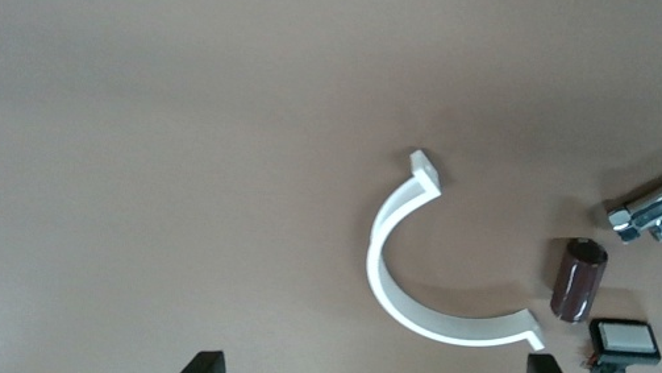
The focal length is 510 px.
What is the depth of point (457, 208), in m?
0.372
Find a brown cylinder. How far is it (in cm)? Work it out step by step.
Pixel: (575, 277)
Endpoints: (564, 321), (591, 240)
Size in pixels = √((591 - 564)² + (321 - 240)²) = 85 px
Physical size ≈ 6.7 cm
Depth = focal length · physical size / size in pixels = 510 · 6.7 / 85 = 40.2 cm
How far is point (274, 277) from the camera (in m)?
0.415
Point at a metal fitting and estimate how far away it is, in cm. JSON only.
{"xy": [650, 208], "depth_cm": 34.6}
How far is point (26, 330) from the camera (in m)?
0.465
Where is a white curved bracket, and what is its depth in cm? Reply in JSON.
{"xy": [406, 307], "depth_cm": 40.9}
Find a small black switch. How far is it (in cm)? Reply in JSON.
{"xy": [623, 342], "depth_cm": 41.0}
